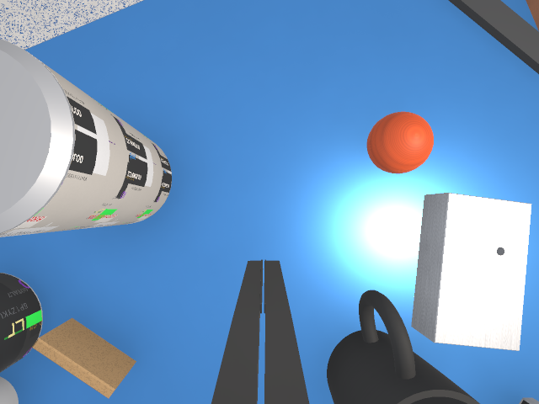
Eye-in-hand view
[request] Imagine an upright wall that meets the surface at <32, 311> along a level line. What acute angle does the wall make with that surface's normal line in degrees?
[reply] About 90 deg.
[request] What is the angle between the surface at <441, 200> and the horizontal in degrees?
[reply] About 90 deg.
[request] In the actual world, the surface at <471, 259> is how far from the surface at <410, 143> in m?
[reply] About 0.093 m.
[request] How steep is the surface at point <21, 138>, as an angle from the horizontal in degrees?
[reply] About 0 deg.
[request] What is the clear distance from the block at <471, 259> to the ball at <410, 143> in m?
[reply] About 0.026 m.
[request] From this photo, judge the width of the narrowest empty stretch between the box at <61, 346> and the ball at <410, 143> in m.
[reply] About 0.221 m.
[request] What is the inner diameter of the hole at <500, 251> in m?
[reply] About 0.006 m.
